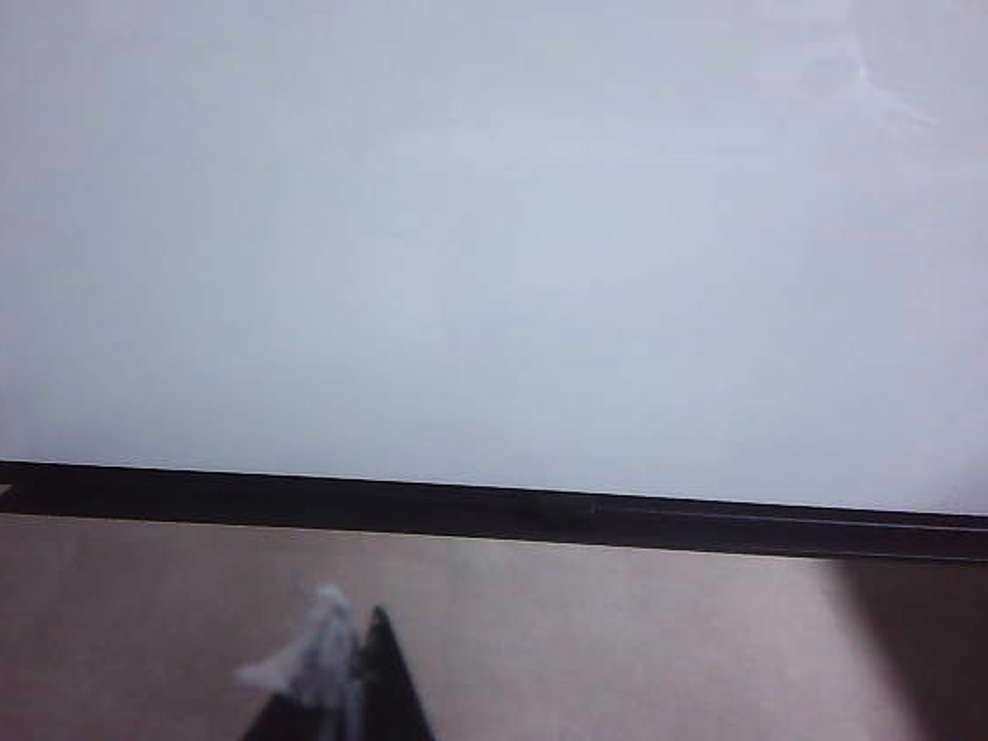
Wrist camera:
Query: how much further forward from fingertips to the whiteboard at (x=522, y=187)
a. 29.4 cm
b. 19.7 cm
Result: a
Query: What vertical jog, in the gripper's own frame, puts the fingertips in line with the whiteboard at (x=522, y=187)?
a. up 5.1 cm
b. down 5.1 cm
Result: b
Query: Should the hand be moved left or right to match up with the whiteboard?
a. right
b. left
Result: a
